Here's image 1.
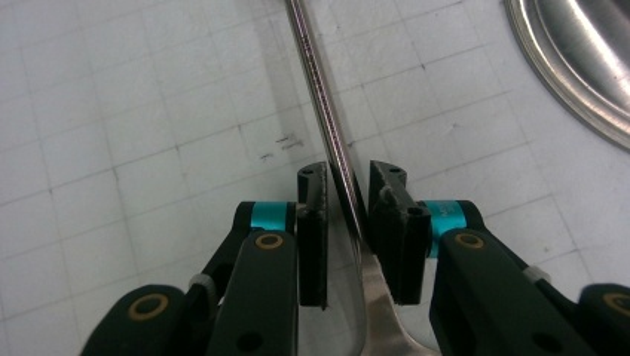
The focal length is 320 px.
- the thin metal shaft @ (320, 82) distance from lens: 11.8 centimetres
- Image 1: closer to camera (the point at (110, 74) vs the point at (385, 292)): The point at (385, 292)
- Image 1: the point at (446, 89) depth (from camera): 11.6 centimetres
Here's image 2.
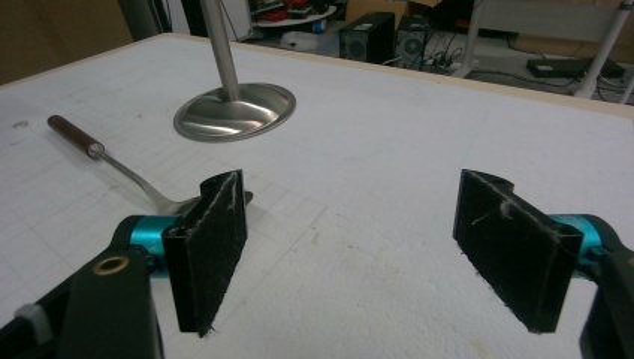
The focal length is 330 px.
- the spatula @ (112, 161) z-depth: 30.5 centimetres
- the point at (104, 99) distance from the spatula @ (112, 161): 21.3 centimetres
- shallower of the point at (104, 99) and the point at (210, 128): The point at (210, 128)
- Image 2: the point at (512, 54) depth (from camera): 211.9 centimetres
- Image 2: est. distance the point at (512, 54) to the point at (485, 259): 252.4 centimetres
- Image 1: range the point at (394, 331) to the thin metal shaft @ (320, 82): 8.8 centimetres
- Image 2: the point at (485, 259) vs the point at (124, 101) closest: The point at (485, 259)
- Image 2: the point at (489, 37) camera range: 242.0 centimetres
